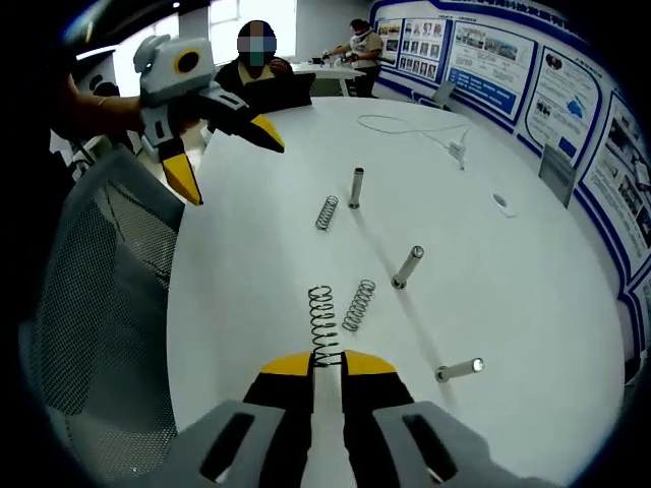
Q1. Please identify which of the surface at <431, 82> and the surface at <281, 123> is nearest the camera. Tell me briefly.
A1. Pretty sure it's the surface at <281, 123>.

Q2. Is the surface at <494, 244> at a shallower depth than the surface at <225, 345>?
A2. no

Q3. Who's closer to the camera, the surface at <291, 326> or the surface at <224, 239>? Tell me briefly.
A3. That's the surface at <291, 326>.

Q4. Length of the straight line joining the surface at <504, 338> and the surface at <431, 82>? No need to be exact. Tell me briefly.
A4. ~3273 mm

Q5. camera to the surface at <504, 338> distance pls
No need to be exact. Tell me briefly.
A5. It's 180 mm away.

Q6. Measure how far the surface at <281, 123> and the surface at <224, 239> are from each other. No need to be exact. Tell me briefly.
A6. About 402 mm, straight-line.

